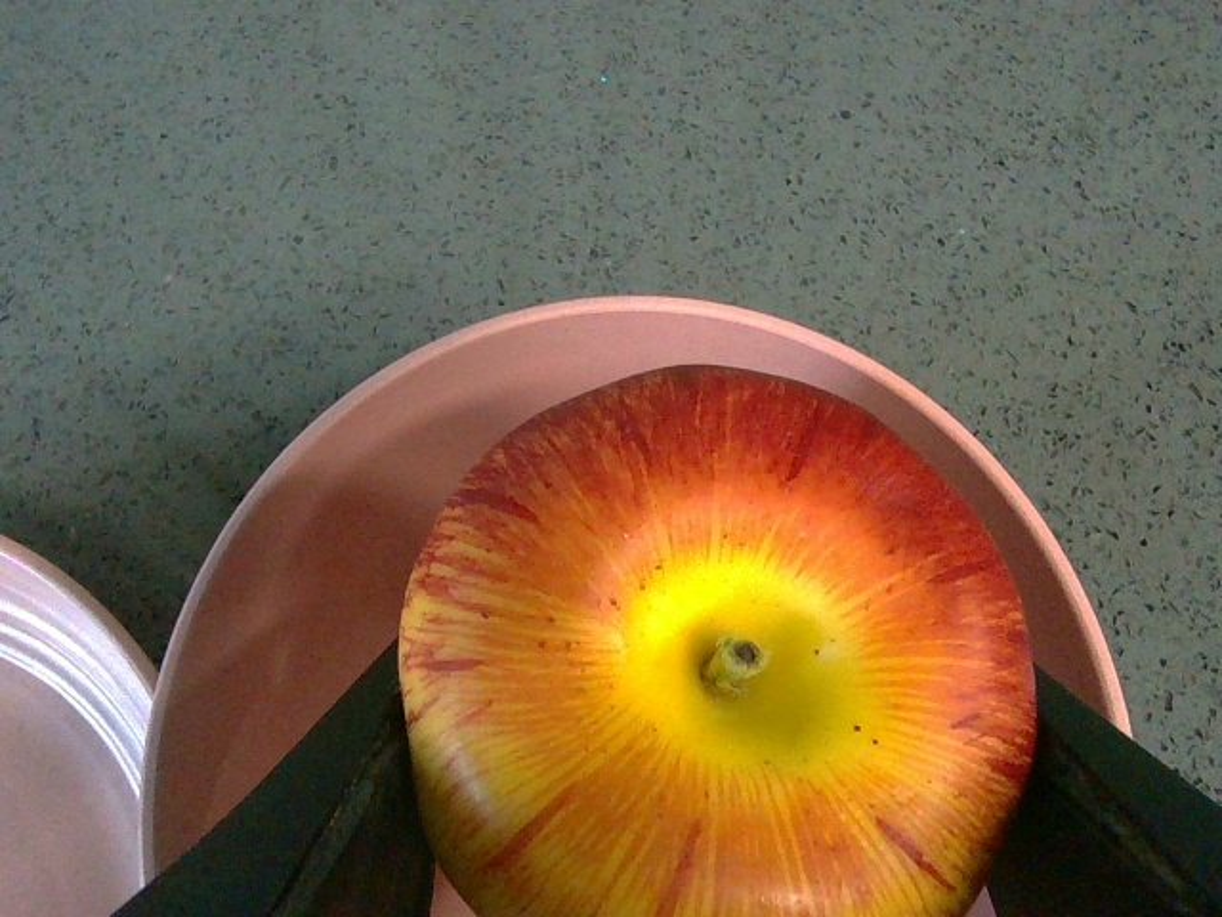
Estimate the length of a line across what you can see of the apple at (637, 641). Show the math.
Physical size ≈ 6.2 cm
Edge pixels: (400, 641), (1028, 641)
Size in pixels = 1028 − 400 = 628 px
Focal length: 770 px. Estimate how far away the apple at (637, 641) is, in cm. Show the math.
Depth = focal length × physical size / size in pixels = 770 × 6.2 / 628 = 7.6 cm
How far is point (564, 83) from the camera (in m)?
0.229
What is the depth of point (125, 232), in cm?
20.5
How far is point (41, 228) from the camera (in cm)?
20.6
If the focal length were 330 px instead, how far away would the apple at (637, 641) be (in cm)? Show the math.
Depth = focal length × physical size / size in pixels = 330 × 6.2 / 628 = 3.3 cm
